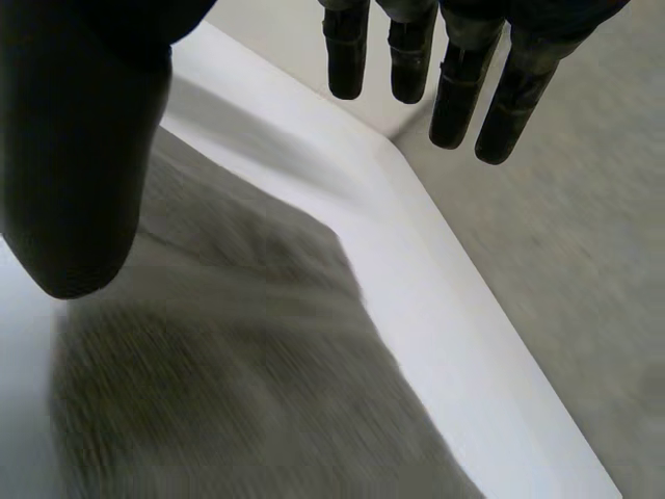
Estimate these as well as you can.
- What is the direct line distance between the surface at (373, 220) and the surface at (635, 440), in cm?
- 42.2 centimeters.
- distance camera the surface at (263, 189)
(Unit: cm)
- 36.9 centimeters.
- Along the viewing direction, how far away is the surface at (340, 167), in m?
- 0.549 meters.
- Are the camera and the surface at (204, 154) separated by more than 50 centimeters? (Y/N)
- N.
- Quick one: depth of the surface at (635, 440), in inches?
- 19.7 inches.
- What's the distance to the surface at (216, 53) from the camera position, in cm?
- 50.8 centimeters.
